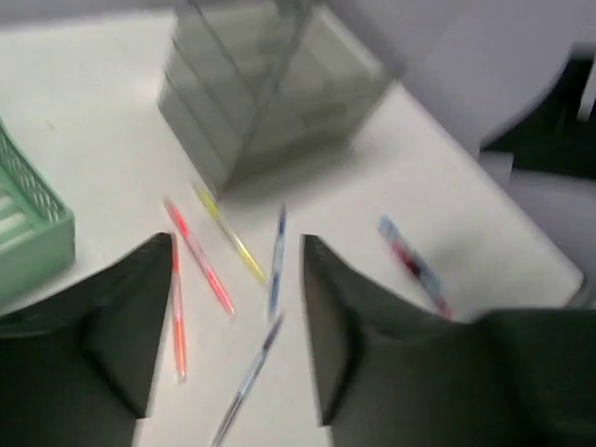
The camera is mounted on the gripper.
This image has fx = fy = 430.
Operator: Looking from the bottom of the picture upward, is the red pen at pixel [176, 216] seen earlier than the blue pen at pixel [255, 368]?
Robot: No
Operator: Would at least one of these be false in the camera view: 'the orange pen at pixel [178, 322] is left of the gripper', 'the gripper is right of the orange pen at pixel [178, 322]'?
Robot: No
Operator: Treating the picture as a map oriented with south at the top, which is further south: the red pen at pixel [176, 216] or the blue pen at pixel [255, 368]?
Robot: The red pen
